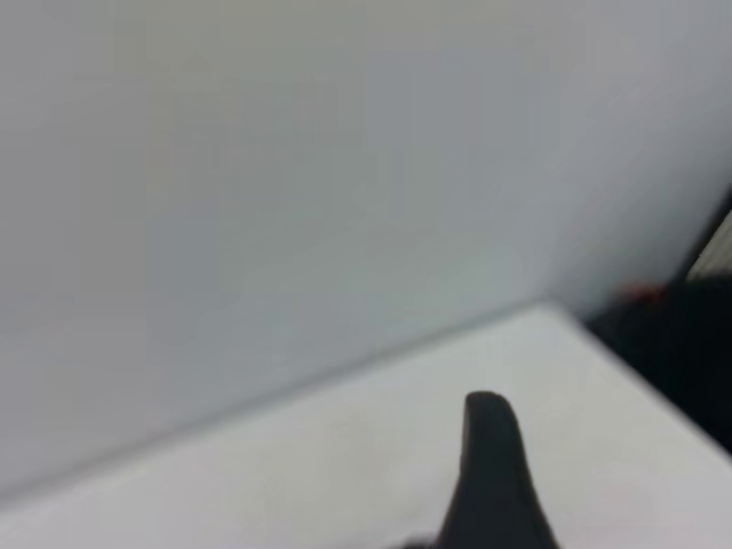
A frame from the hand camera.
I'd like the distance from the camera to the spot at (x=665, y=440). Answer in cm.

93.0 cm, roughly.

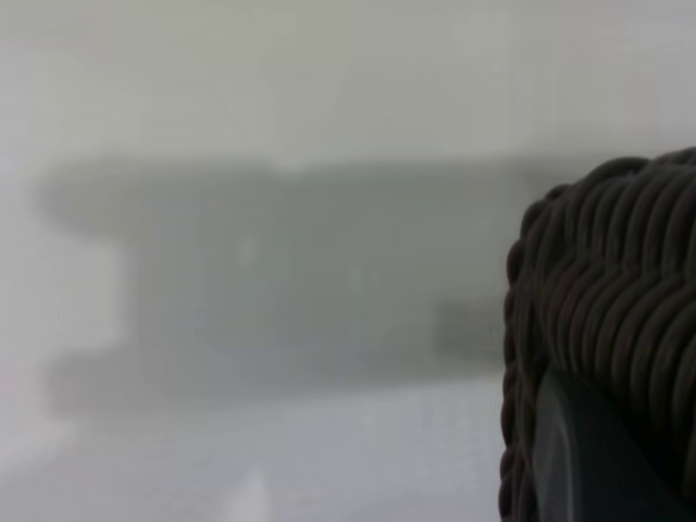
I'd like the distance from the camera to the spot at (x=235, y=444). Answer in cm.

27.7 cm, roughly.

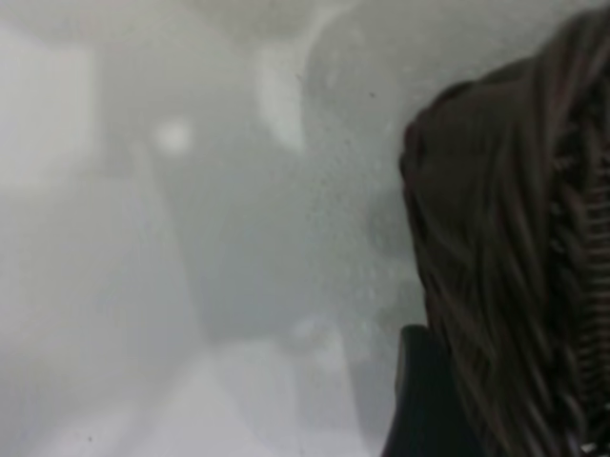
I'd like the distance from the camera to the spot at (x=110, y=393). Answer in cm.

20.0 cm, roughly.

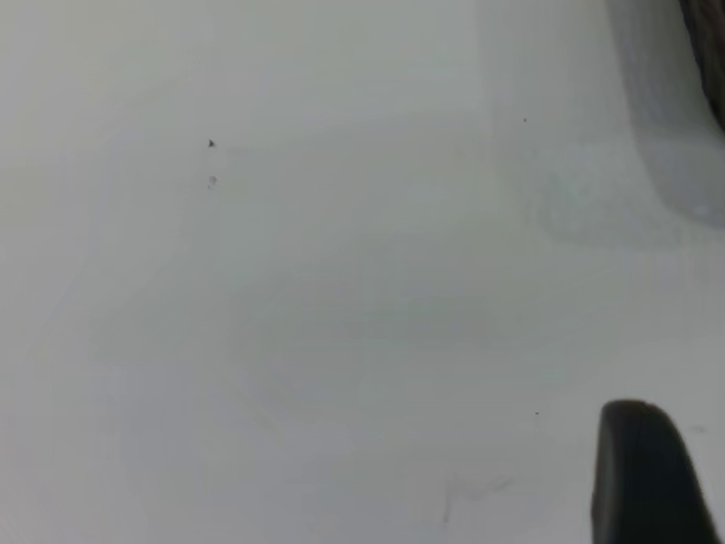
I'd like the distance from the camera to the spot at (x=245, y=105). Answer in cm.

51.6 cm, roughly.

